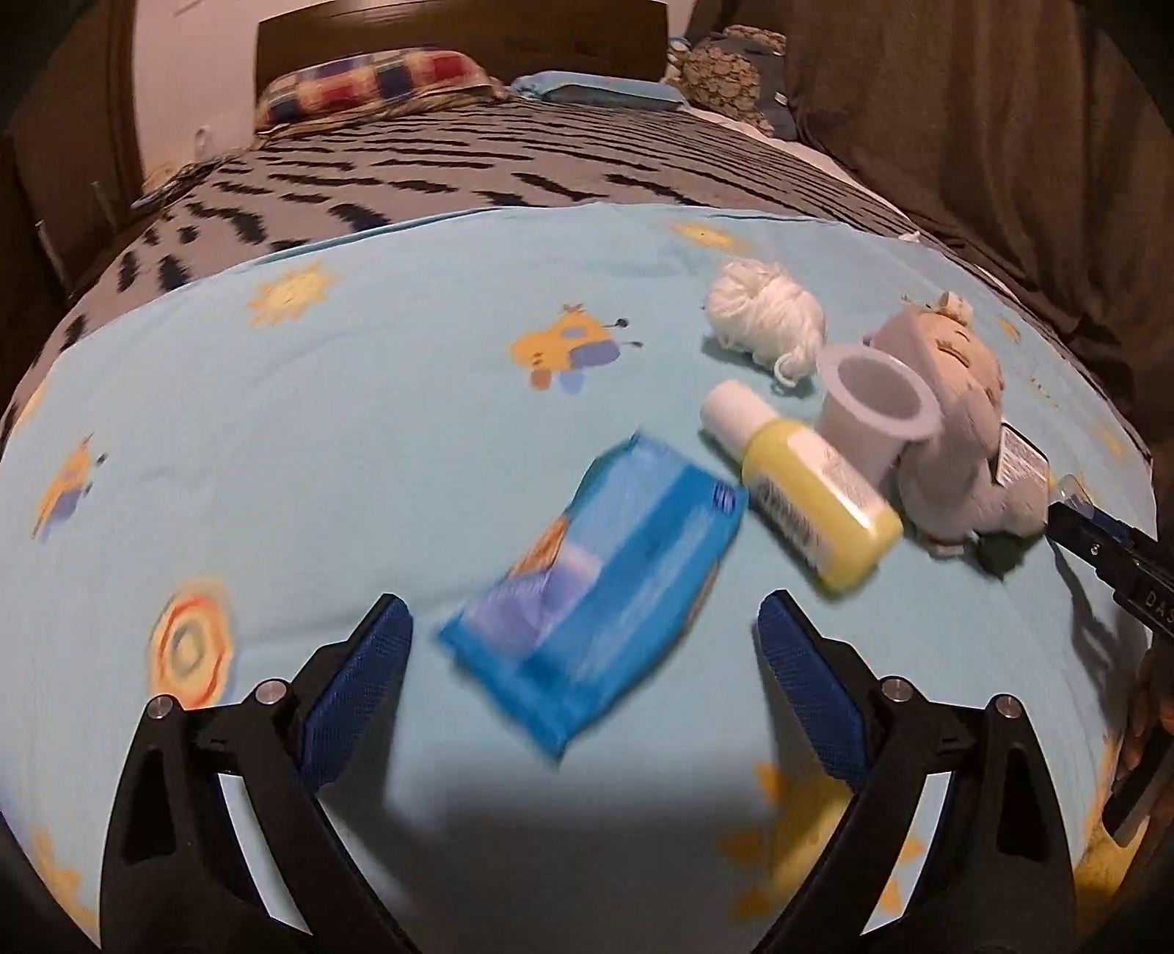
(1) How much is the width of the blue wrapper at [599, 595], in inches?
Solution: 1.5 inches.
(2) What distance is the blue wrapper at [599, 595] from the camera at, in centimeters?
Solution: 10.4 centimeters.
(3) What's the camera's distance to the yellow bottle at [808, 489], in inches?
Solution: 4.9 inches.
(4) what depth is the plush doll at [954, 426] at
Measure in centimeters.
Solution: 11.0 centimeters.
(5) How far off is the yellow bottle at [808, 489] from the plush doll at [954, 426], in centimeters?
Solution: 5.8 centimeters.
